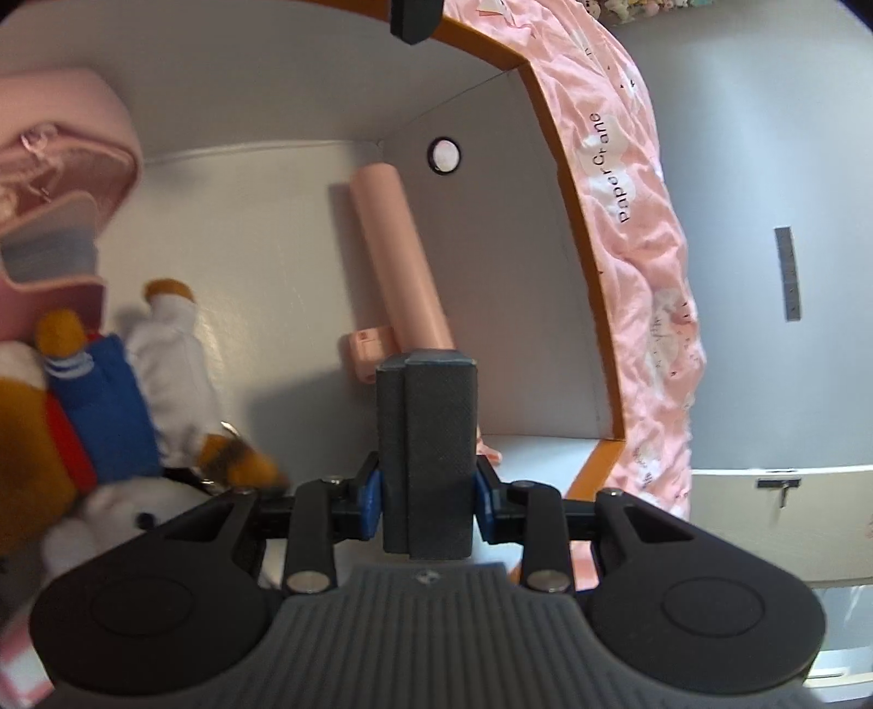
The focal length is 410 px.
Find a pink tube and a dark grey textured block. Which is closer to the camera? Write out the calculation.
Pink tube: pixel (398, 251), depth ≈ 20.7 cm
Dark grey textured block: pixel (429, 436), depth ≈ 11.1 cm
Compare the depths: 11.1 < 20.7
Closer: dark grey textured block
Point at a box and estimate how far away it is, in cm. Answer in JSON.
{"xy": [272, 98], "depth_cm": 14.0}
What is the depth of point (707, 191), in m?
1.45
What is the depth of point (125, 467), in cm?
9.3
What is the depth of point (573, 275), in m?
0.20
